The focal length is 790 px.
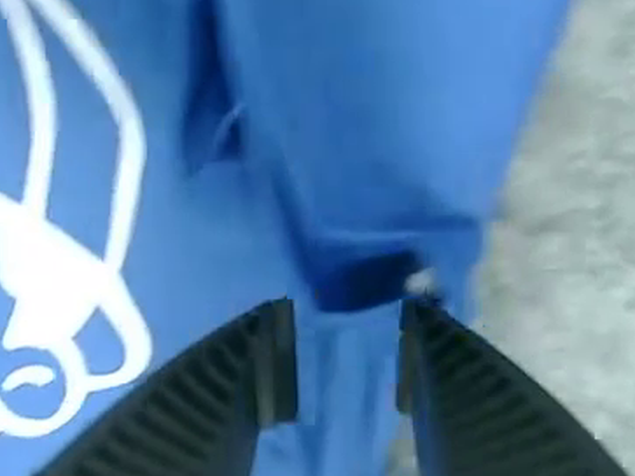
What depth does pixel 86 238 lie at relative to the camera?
178 millimetres

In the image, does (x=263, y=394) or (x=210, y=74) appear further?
(x=210, y=74)

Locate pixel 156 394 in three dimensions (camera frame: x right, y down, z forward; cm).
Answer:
(-2.1, 2.1, 10.7)

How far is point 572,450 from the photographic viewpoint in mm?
92

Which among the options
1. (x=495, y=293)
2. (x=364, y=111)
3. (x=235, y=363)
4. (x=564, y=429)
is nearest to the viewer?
(x=564, y=429)

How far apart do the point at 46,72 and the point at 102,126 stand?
1.6 centimetres

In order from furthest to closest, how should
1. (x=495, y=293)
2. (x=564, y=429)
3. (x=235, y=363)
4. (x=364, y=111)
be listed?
(x=495, y=293) → (x=364, y=111) → (x=235, y=363) → (x=564, y=429)

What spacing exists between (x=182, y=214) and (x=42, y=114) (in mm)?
36

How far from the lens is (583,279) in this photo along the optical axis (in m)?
0.177

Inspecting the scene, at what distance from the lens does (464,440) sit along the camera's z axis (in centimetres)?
9.8

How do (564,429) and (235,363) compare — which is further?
(235,363)

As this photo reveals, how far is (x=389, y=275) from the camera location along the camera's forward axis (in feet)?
0.499

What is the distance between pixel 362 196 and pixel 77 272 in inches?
2.82

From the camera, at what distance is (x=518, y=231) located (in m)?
0.176

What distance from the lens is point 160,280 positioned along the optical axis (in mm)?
179

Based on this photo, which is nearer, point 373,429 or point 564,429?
point 564,429

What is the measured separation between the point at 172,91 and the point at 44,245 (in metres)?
0.047

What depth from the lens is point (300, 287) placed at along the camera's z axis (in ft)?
0.520

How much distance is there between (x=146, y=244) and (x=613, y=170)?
0.340 feet

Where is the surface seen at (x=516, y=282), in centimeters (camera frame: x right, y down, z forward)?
(4.5, 1.0, 17.9)

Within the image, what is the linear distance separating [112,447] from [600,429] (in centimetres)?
13.0

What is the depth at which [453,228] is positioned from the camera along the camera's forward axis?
152mm

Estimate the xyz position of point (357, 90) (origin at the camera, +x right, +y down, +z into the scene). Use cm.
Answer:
(0.8, -2.9, 15.4)
